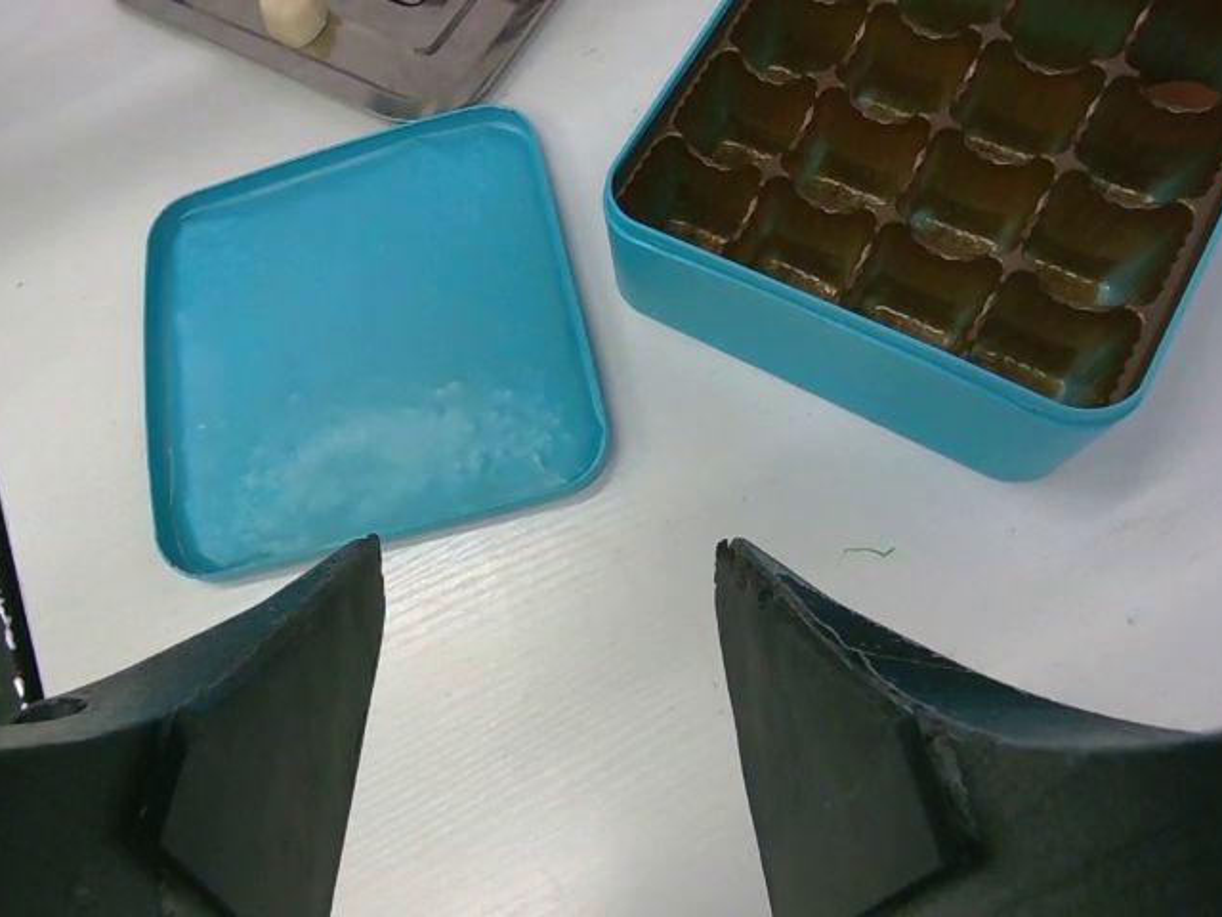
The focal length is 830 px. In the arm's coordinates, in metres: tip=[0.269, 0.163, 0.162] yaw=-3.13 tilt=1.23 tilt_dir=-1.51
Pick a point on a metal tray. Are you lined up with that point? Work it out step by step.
Metal tray: at (409, 58)
Spot straight below the gripper: (612, 654)
Error right in the image ≈ -0.091 m
Error up in the image ≈ 0.284 m
Image right, in the arm's axes = (cos(yaw), sin(yaw)) = (cos(-3.13), sin(-3.13)) = (-1.000, -0.012)
Image up, in the arm's axes = (-sin(yaw), cos(yaw)) = (0.012, -1.000)
Move = error right × image right + error up × image up = -0.091 × (-1.000, -0.012) + 0.284 × (0.012, -1.000) = (0.094, -0.283) m
New position = tip + move = (0.269, 0.163) + (0.094, -0.283) = (0.363, -0.120) m
Distance to move = √(0.094² + (-0.283)²) = 0.298 m
Lined up (within 0.02 m)? 0.298 ≥ 0.02, so no
